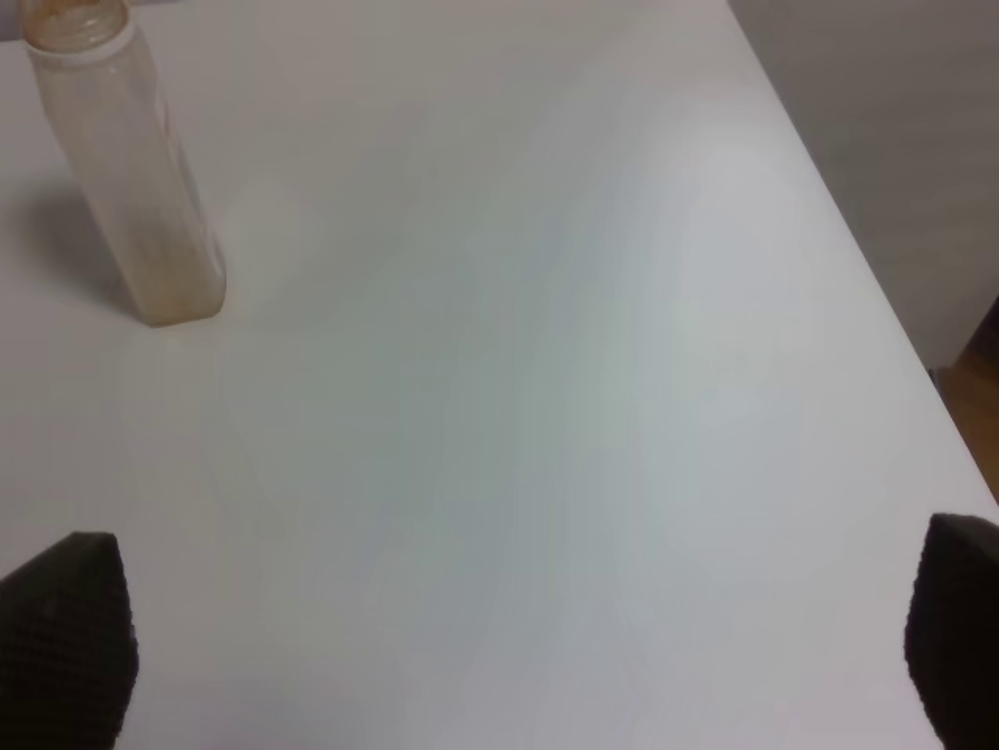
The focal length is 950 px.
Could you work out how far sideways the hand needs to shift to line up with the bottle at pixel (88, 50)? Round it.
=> Left: 15 cm.
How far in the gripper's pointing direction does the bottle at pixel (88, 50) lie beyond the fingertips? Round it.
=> 28 cm.
